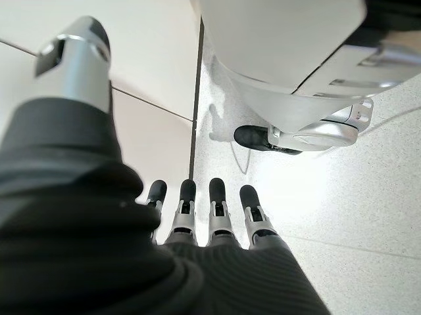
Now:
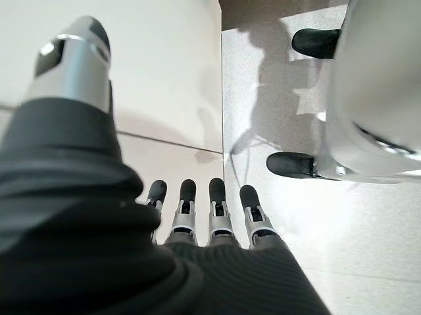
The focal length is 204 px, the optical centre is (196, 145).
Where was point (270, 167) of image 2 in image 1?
[236, 139]
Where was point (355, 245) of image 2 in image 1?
[299, 210]
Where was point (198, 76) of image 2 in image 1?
[166, 36]
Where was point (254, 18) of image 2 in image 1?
out of view
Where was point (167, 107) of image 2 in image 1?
[124, 58]
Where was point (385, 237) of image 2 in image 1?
[326, 205]
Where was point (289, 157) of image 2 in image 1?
[254, 130]
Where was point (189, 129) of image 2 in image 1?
[151, 87]
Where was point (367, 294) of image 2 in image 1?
[303, 251]
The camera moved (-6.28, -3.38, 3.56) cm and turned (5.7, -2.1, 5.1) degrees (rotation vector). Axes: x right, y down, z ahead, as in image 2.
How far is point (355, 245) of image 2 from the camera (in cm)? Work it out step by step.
In image 1: (299, 210)
Lens distortion: too large to triangulate
Depth ≈ 51.2 cm
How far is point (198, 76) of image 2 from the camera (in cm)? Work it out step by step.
In image 1: (166, 36)
Lens distortion: small
Corrected for the turn = (166, 36) rotated by (-5.7, 2.1, -5.1) degrees = (167, 64)
Disparity in x = 167 - 198 = -31 px
Pixels from centre = 167 - 196 = -29 px
Depth = (focal length * move right - pixels from centre * move ahead) / disparity = (204 * (-6.28) - (-29) * 3.56) / (-31) = (-1281.12 - (-103.24)) / (-31) = -1177.88 / (-31) = 38.0 cm
